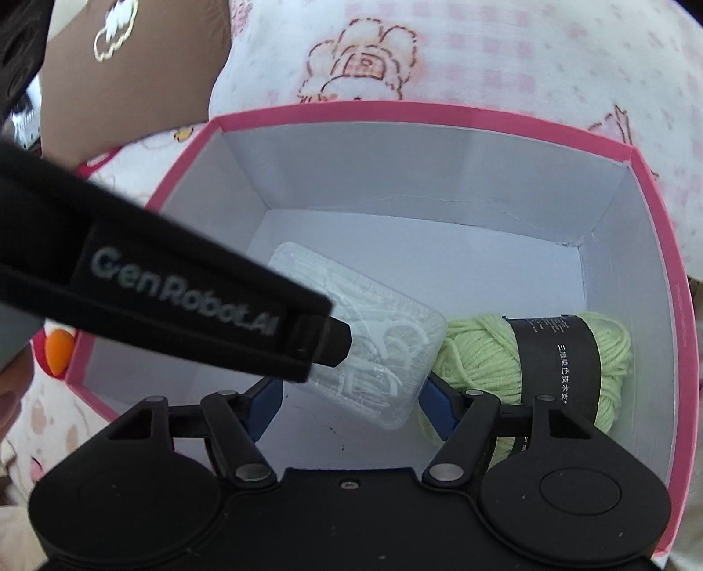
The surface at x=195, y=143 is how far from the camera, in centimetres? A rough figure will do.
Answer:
18 centimetres
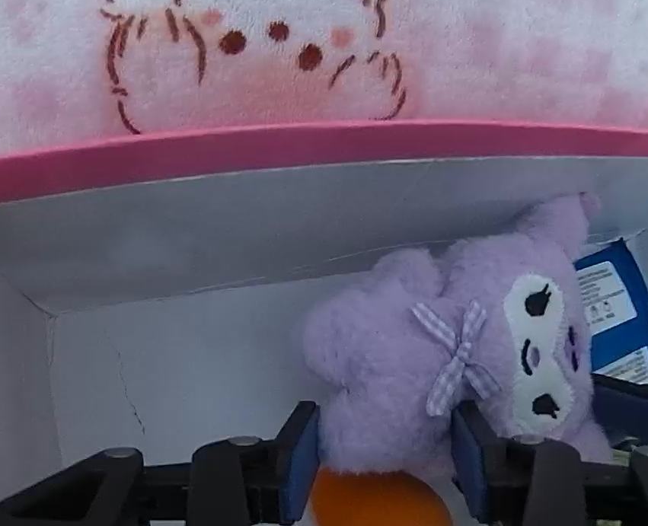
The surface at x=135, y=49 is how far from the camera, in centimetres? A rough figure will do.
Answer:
15 centimetres
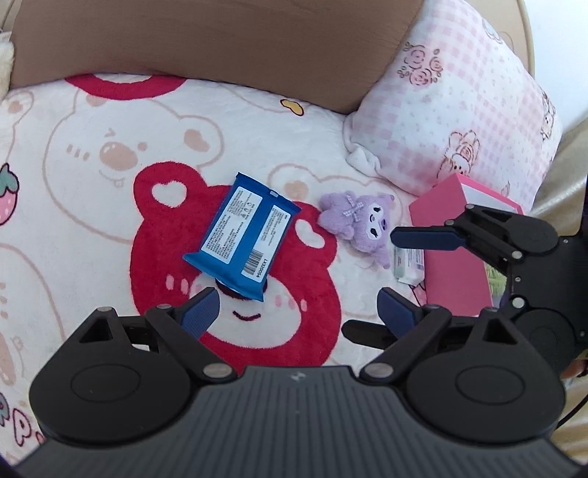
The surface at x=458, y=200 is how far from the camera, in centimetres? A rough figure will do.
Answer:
32 centimetres
